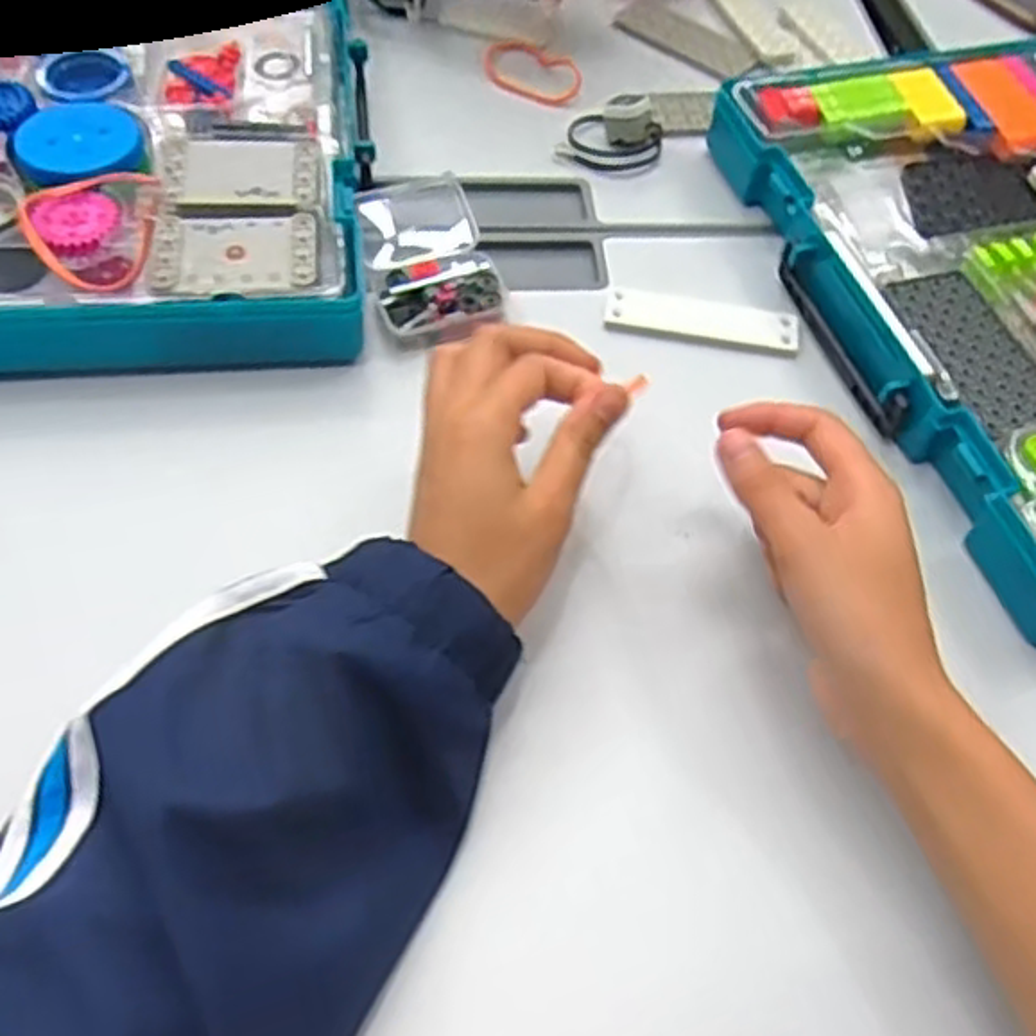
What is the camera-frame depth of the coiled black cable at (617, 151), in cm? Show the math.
Edges: (565, 138), (661, 153)
Actual size across the view ≈ 5.8 cm
Size in pixels = √((661 - 565)² + (153 - 138)²) = 97 px
Focal length ≈ 1000 px
Depth = focal length × actual size / size in pixels = 1000 × 5.8 / 97 = 59.8 cm
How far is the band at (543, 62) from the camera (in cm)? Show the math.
Edges: (483, 56), (580, 89)
Actual size across the view ≈ 6.6 cm
Size in pixels = √((580 - 483)² + (89 - 56)²) = 102 px
Depth = focal length × actual size / size in pixels = 1000 × 6.6 / 102 = 64.7 cm
